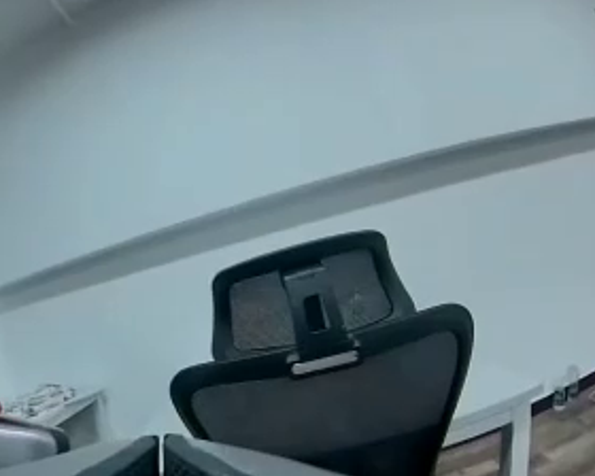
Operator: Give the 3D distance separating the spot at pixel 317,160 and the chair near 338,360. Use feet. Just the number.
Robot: 4.0
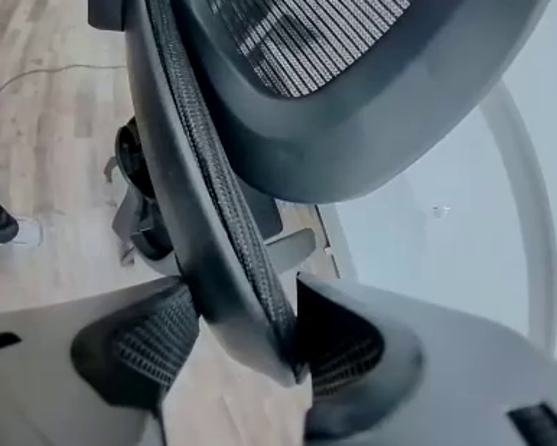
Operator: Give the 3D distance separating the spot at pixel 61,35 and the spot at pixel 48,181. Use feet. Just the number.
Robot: 3.1
